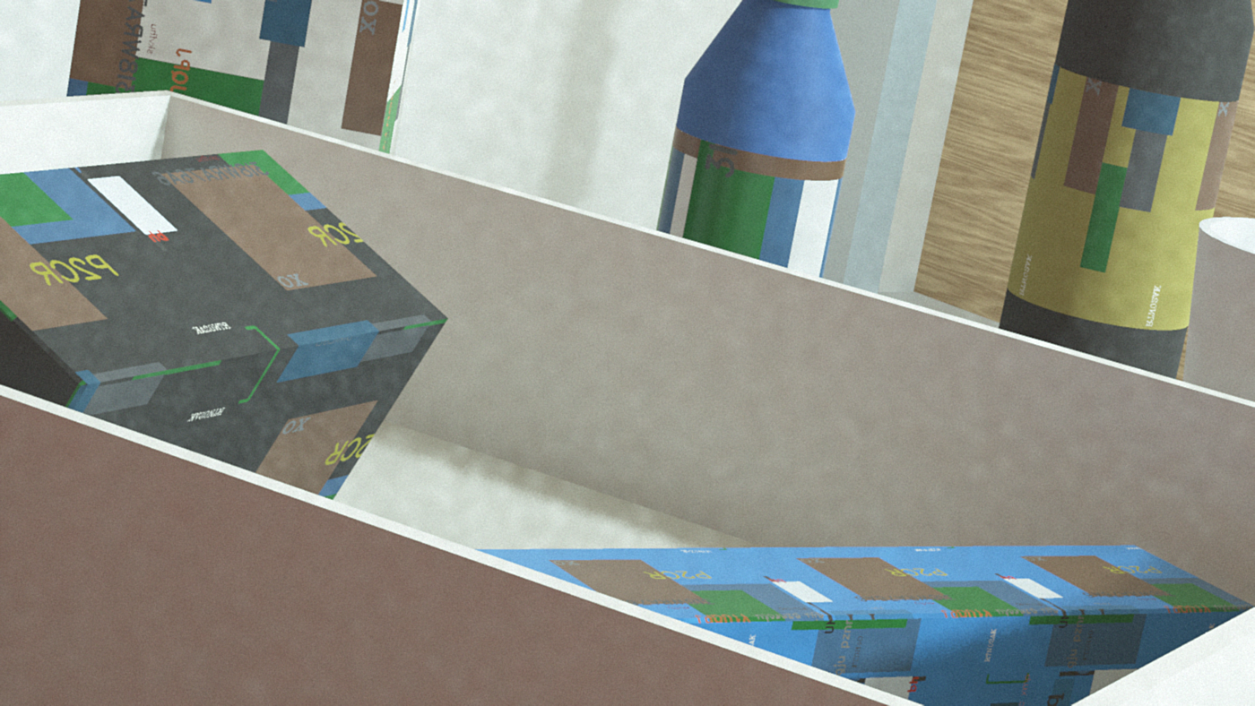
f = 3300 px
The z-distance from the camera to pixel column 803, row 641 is 67.2 cm.
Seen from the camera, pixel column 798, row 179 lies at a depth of 97.8 cm.
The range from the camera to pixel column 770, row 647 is 66.8 cm.
